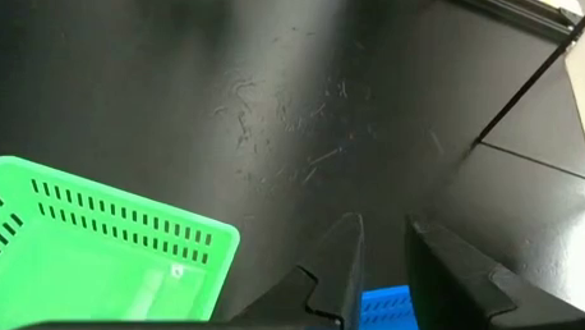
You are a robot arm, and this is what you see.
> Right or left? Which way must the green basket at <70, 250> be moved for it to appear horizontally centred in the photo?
right
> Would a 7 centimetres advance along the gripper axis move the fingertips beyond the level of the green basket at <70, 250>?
No.
